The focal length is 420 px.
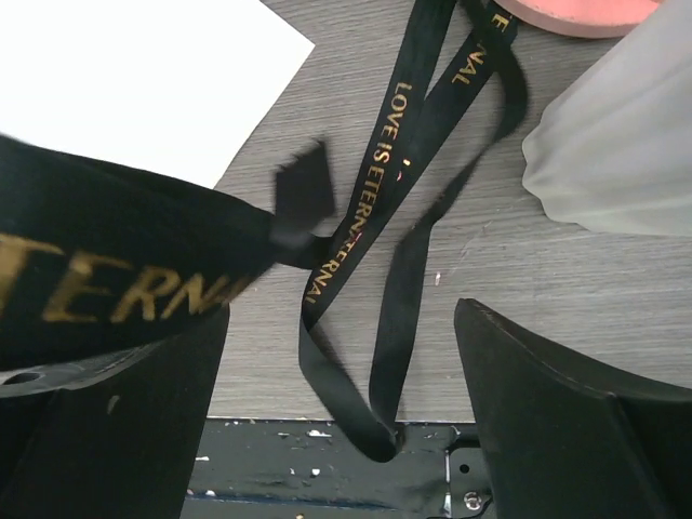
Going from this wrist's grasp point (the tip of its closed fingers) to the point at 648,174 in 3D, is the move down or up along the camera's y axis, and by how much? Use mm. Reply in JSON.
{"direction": "up", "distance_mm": 42}

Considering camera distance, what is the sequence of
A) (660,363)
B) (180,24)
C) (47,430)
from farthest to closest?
(180,24)
(660,363)
(47,430)

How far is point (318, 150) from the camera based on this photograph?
275mm

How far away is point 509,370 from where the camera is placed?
0.336ft

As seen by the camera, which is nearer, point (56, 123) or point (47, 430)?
point (47, 430)

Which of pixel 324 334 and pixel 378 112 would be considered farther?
pixel 324 334

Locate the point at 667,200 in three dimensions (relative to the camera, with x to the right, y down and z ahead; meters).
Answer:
(0.089, -0.016, 0.116)

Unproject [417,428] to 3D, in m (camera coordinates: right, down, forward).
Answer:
(0.046, 0.112, 0.279)

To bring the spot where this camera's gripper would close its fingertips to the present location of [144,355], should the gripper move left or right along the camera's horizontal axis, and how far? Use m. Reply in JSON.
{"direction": "left", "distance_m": 0.041}

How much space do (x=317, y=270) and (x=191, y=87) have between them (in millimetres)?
152

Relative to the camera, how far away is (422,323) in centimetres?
27.3

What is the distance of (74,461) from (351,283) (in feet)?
0.71

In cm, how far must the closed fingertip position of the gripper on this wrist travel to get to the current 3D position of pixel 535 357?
7.3

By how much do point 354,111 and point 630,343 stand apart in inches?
8.66

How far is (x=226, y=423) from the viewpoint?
1.004ft

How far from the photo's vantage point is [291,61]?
27.3cm

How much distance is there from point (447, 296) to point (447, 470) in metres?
0.12

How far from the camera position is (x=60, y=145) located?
31.1 centimetres

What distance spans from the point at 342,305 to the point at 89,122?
0.23 m

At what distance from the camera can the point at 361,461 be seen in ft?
0.94

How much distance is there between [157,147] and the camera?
0.971 ft

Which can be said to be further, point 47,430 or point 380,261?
point 380,261

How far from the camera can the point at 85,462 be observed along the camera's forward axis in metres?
0.07

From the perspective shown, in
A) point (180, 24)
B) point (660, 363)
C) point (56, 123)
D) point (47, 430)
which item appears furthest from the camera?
point (56, 123)

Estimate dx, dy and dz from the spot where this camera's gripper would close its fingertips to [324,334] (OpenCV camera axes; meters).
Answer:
(-0.013, 0.033, 0.136)

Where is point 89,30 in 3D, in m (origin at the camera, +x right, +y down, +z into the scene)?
(-0.184, -0.163, 0.298)

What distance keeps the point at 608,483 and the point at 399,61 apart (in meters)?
0.25
